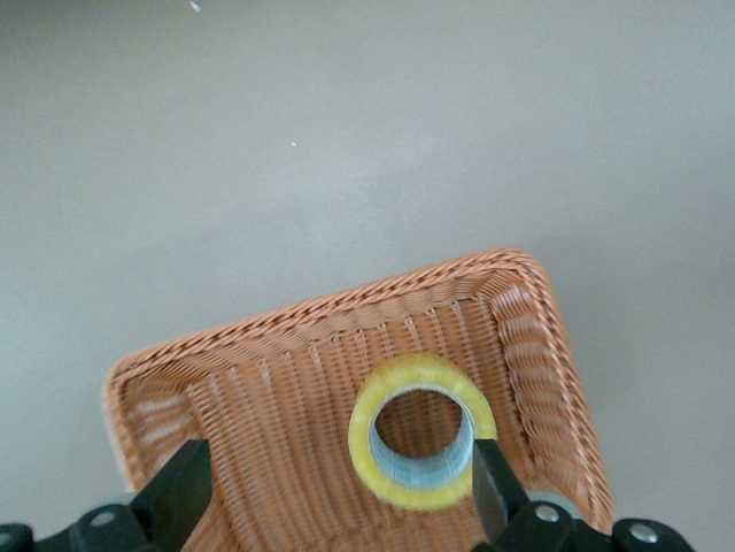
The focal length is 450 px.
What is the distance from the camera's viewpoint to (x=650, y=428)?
1.279ft

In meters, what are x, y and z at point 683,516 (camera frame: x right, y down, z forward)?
(0.277, 0.208, 0.391)

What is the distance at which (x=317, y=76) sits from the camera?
383mm

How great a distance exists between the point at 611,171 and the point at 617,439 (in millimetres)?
235

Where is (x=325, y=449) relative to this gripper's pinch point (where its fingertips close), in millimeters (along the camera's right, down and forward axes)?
(-29, 84, 223)

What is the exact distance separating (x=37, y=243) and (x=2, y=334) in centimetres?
8.6

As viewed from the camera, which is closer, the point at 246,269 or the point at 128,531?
the point at 128,531

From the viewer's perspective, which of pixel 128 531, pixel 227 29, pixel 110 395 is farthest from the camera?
pixel 227 29

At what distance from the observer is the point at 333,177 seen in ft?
1.263

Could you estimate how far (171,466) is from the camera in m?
0.129

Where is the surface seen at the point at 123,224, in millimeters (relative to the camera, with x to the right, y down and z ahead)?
(-216, -49, 386)

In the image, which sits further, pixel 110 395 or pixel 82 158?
pixel 82 158

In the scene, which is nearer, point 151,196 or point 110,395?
point 110,395

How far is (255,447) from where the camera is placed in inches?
15.17

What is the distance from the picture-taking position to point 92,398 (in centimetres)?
38.9

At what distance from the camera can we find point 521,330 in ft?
1.175

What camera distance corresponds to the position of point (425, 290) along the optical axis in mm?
344

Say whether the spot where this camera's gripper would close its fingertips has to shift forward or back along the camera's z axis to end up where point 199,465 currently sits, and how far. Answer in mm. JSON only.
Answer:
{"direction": "back", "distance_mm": 24}

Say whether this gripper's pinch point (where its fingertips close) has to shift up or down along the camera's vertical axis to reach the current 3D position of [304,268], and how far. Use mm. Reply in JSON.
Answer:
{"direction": "up", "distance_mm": 73}

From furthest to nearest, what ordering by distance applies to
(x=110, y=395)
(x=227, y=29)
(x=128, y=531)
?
(x=227, y=29) → (x=110, y=395) → (x=128, y=531)

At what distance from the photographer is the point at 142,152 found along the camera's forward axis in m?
0.384

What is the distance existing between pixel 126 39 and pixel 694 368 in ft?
1.880

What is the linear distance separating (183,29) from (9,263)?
0.255m

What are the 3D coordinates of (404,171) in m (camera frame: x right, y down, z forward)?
(0.029, -0.094, 0.385)

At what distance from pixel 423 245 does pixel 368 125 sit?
0.114 m

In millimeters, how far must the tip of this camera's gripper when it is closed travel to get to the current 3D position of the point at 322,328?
197

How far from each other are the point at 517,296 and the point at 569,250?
0.078 metres
